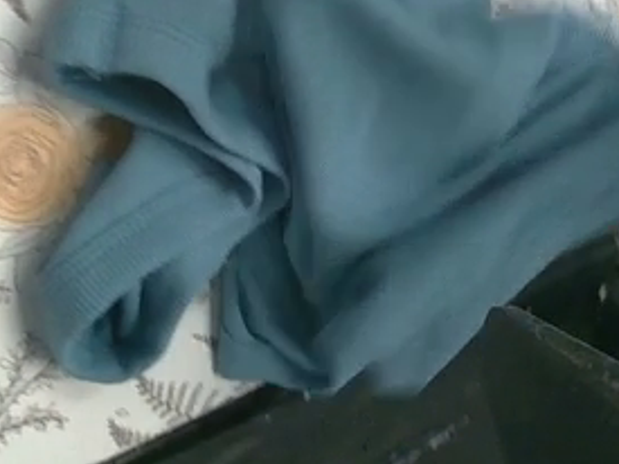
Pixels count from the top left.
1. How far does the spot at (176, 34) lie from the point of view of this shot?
About 26.3 centimetres.
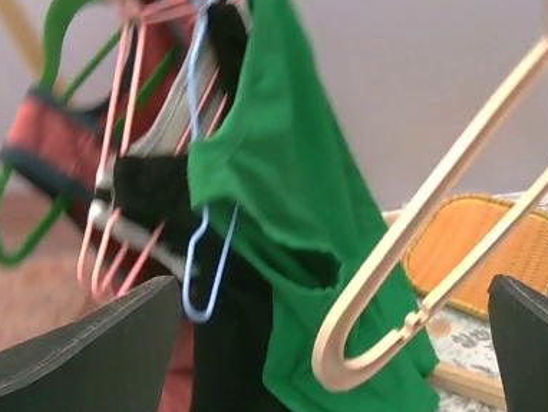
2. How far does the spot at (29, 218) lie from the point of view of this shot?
About 97.8 centimetres.
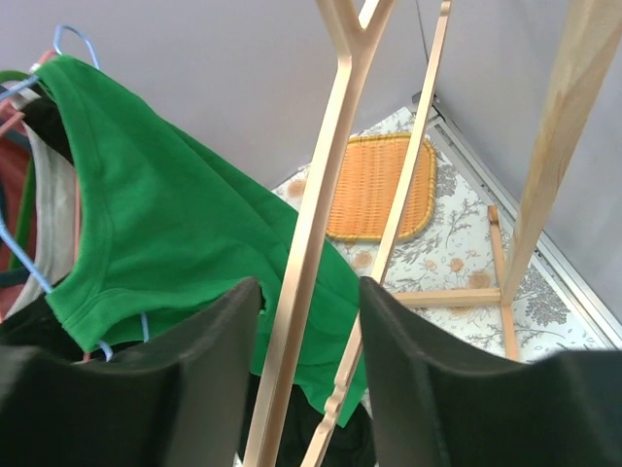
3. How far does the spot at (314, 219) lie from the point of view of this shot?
About 13.6 centimetres.
